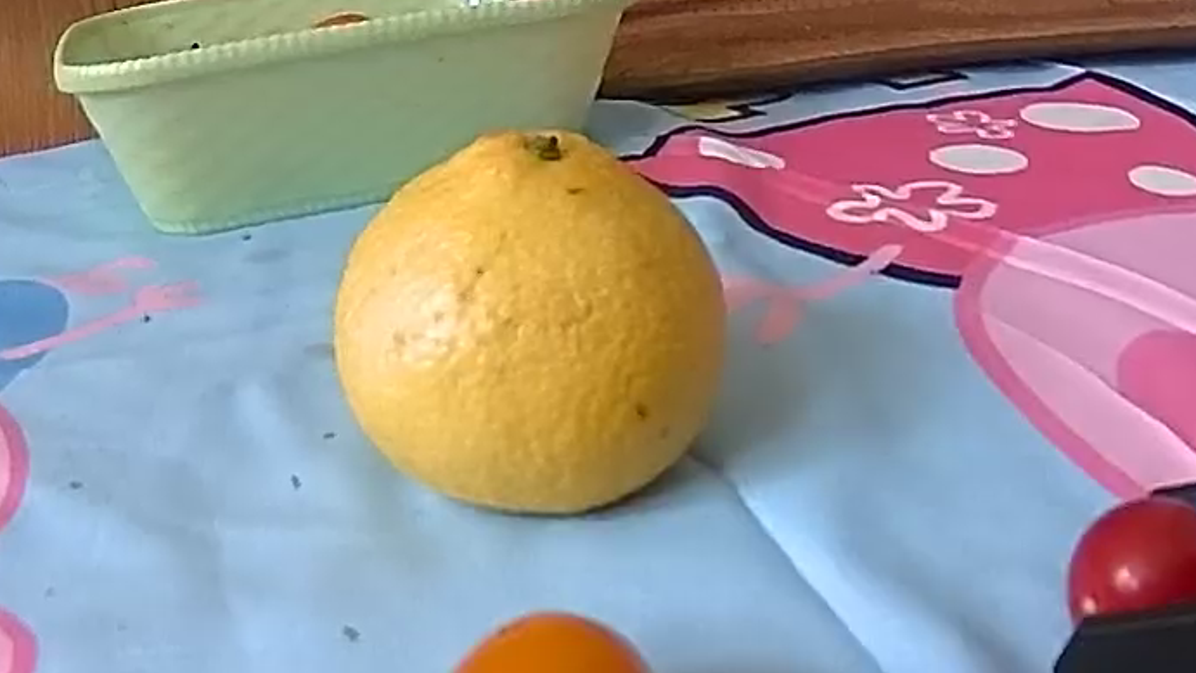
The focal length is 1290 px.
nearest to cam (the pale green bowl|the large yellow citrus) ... the large yellow citrus
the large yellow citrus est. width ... 6.3cm
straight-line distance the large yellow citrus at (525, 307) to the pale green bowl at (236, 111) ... 17.8cm
